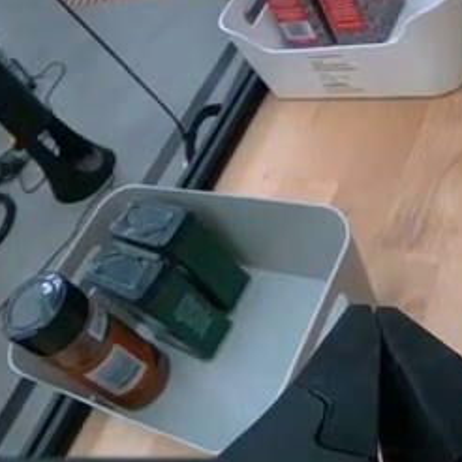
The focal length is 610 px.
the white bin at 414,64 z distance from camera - 43.5 centimeters
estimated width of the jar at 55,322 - 4.0 centimeters
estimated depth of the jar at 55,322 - 32.5 centimeters
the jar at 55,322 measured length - 11.0 centimeters
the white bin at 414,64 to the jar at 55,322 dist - 29.1 centimeters
